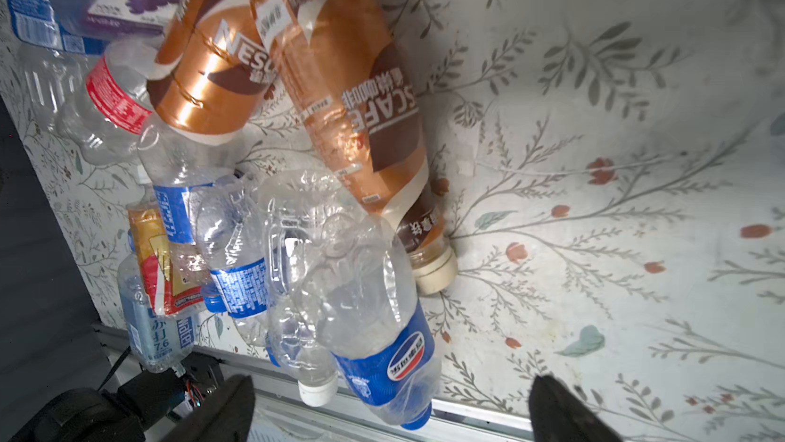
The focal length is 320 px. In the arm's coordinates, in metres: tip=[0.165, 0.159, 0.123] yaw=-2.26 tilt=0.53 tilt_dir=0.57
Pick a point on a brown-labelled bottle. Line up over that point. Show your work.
Brown-labelled bottle: pixel (348, 82)
Where the gripper would land: (482, 248)
Error right in the image ~ -0.053 m
Error up in the image ~ 0.085 m
Image right, in the arm's axes = (cos(yaw), sin(yaw)) = (cos(-2.26), sin(-2.26)) = (-0.636, -0.772)
Image up, in the arm's axes = (-sin(yaw), cos(yaw)) = (0.772, -0.636)
Move = error right * image right + error up * image up = -0.053 * (-0.636, -0.772) + 0.085 * (0.772, -0.636) = (0.099, -0.013) m
New position = tip + move = (0.165, 0.159) + (0.099, -0.013) = (0.264, 0.146) m
Length of the move = sqrt(0.099**2 + (-0.013)**2) = 0.100 m
Already lined up (within 0.02 m)? 0.100 >= 0.02, so no
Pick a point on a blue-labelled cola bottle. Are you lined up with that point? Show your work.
Blue-labelled cola bottle: pixel (372, 327)
Where the gripper would land: (482, 248)
Error right in the image ~ -0.030 m
Error up in the image ~ -0.013 m
Image right, in the arm's axes = (cos(yaw), sin(yaw)) = (cos(-2.26), sin(-2.26)) = (-0.636, -0.772)
Image up, in the arm's axes = (-sin(yaw), cos(yaw)) = (0.772, -0.636)
Move = error right * image right + error up * image up = -0.030 * (-0.636, -0.772) + (-0.013) * (0.772, -0.636) = (0.009, 0.031) m
New position = tip + move = (0.165, 0.159) + (0.009, 0.031) = (0.174, 0.190) m
Length of the move = sqrt(0.009**2 + 0.031**2) = 0.032 m
Lined up (within 0.02 m)? 0.032 >= 0.02, so no
